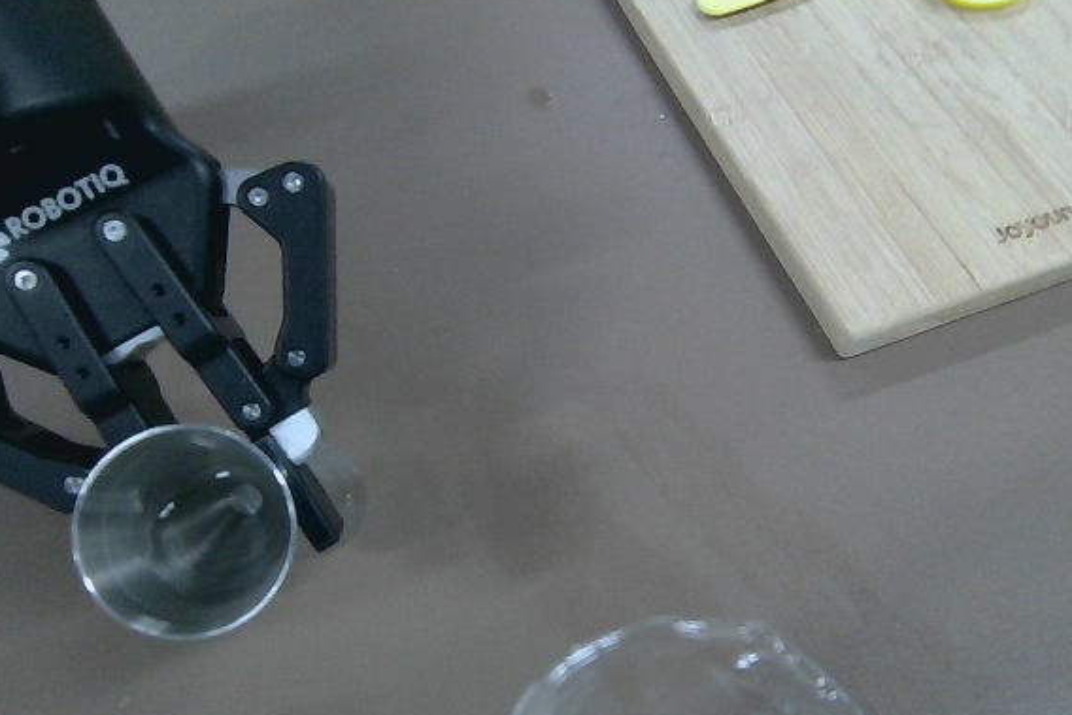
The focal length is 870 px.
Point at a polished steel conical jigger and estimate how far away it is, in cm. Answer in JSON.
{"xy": [185, 515], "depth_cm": 21.6}
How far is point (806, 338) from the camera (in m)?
0.39
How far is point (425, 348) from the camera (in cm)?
39.7
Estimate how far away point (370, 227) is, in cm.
43.7
